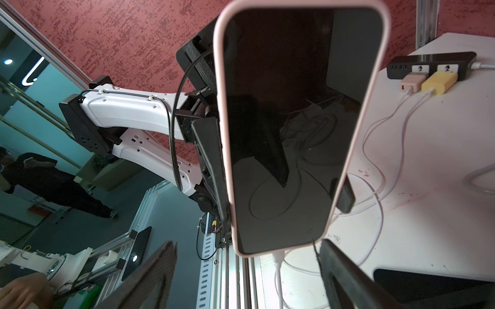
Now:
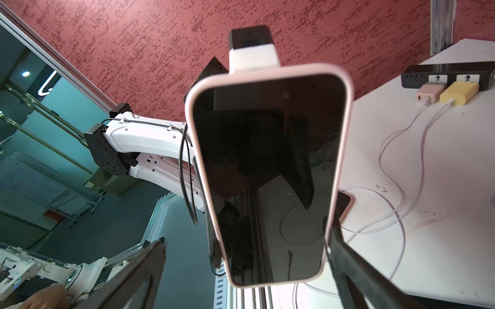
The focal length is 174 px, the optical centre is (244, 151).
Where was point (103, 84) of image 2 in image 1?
[87, 67]
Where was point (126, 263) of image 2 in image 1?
[112, 253]
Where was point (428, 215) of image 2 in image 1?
[405, 196]
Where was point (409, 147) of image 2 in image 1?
[391, 134]
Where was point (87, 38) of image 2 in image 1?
[69, 16]
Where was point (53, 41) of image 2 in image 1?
[32, 18]
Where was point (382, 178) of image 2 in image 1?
[364, 163]
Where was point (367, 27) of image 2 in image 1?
hidden
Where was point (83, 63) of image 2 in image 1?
[65, 43]
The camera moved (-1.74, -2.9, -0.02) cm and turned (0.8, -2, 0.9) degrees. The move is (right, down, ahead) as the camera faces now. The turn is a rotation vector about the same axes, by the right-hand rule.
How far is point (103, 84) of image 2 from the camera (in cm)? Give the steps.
Match in image 1: (87, 67)
Lens distortion: small, but non-square pixels can throw off triangulation
Estimated depth ≈ 59.0 cm
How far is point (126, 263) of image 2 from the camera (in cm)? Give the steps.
Match in image 1: (112, 253)
Lens distortion: small, but non-square pixels can throw off triangulation
Estimated depth ≈ 71.5 cm
